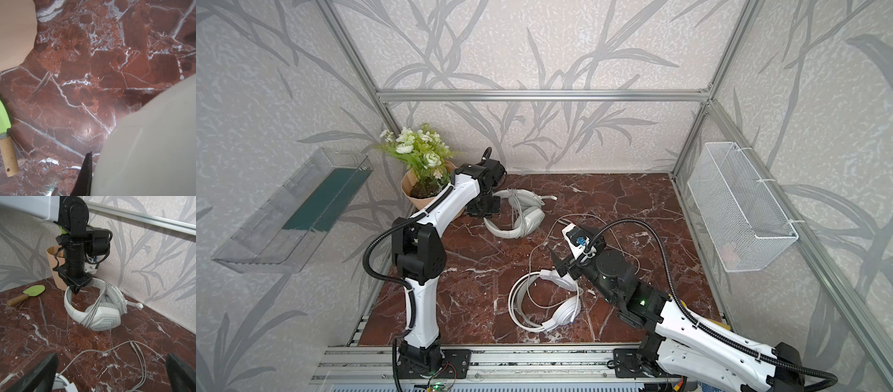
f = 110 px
Prompt: Question for the scene: gripper goes 460 millimetres ahead in its facing direction — is the greyish-white headphones at (102, 312) still beyond it? Yes or no?
Response: no

Prompt: How big is the sideways gap from the hand to the greyish-white headphones at (102, 312), and which way? In mm, please. Roughly is fine. Just the number. Positive means right.
Response: -21

